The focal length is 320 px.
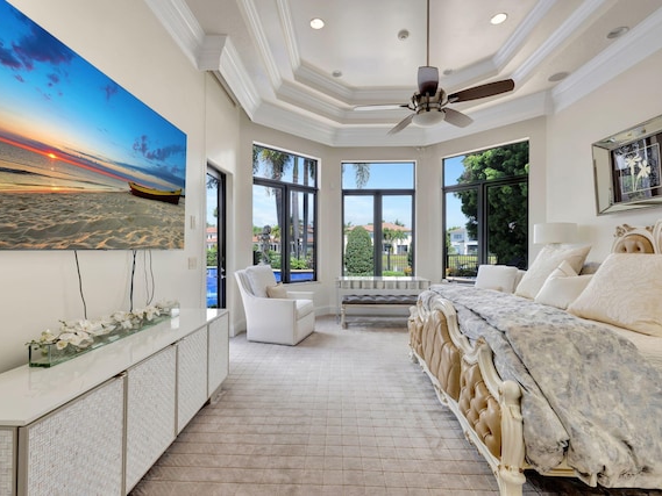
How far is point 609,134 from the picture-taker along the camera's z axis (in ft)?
11.7

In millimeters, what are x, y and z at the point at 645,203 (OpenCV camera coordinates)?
(2918, -411, 3026)

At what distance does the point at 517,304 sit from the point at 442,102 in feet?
6.29

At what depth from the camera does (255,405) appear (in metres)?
2.52

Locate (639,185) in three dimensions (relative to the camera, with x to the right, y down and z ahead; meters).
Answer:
(2.91, -0.59, 3.07)

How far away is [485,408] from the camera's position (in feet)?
5.36

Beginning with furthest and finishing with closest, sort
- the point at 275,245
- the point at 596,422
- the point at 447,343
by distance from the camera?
1. the point at 275,245
2. the point at 447,343
3. the point at 596,422

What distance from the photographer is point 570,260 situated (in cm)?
332

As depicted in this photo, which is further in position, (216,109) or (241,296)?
(241,296)

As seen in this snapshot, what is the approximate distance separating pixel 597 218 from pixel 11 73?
16.4 feet

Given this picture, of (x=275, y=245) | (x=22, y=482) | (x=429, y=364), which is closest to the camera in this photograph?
(x=22, y=482)

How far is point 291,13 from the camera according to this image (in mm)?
3316

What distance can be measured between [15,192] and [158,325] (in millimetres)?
1098

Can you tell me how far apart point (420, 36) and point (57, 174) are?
3.79 meters

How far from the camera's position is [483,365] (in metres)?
1.65

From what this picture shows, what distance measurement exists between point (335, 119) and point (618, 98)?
361 cm

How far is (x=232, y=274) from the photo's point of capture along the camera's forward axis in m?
4.47

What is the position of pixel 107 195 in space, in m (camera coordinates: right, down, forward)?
(-1.35, -0.32, 1.95)

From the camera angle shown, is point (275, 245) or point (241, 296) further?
point (275, 245)

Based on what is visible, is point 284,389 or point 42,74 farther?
point 284,389

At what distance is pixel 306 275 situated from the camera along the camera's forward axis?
5.90 metres

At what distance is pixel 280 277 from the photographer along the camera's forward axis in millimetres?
5569

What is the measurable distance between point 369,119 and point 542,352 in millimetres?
4829
